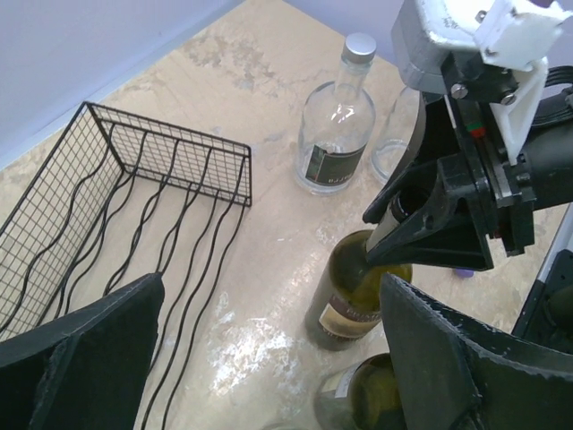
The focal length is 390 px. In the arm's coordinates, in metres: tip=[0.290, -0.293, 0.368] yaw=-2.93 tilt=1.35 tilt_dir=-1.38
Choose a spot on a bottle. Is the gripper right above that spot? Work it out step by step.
Bottle: pixel (339, 107)
Going straight down, the gripper lands at: (259, 383)
Offset right in the image ≈ 0.081 m
Offset up in the image ≈ 0.283 m
Image right, in the arm's axes = (cos(yaw), sin(yaw)) = (cos(-2.93), sin(-2.93)) = (-0.978, -0.210)
Image up, in the arm's axes = (-sin(yaw), cos(yaw)) = (0.210, -0.978)
Move = offset right * image right + offset up * image up = 0.081 * (-0.978, -0.210) + 0.283 * (0.210, -0.978) = (-0.020, -0.294) m
Goal = tip + move = (0.290, -0.293) + (-0.020, -0.294) = (0.270, -0.587) m
Length of the move = sqrt((-0.020)^2 + (-0.294)^2) = 0.295 m
Lined up (within 0.02 m)? 0.295 >= 0.02, so no
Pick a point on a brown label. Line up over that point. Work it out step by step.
Brown label: pixel (347, 324)
Going straight down, the gripper lands at: (259, 383)
Offset right in the image ≈ 0.081 m
Offset up in the image ≈ 0.039 m
Image right, in the arm's axes = (cos(yaw), sin(yaw)) = (cos(-2.93), sin(-2.93)) = (-0.978, -0.210)
Image up, in the arm's axes = (-sin(yaw), cos(yaw)) = (0.210, -0.978)
Move = offset right * image right + offset up * image up = 0.081 * (-0.978, -0.210) + 0.039 * (0.210, -0.978) = (-0.071, -0.055) m
Goal = tip + move = (0.290, -0.293) + (-0.071, -0.055) = (0.219, -0.348) m
Length of the move = sqrt((-0.071)^2 + (-0.055)^2) = 0.090 m
Lined up before moving (within 0.02 m)? 0.090 >= 0.02, so no
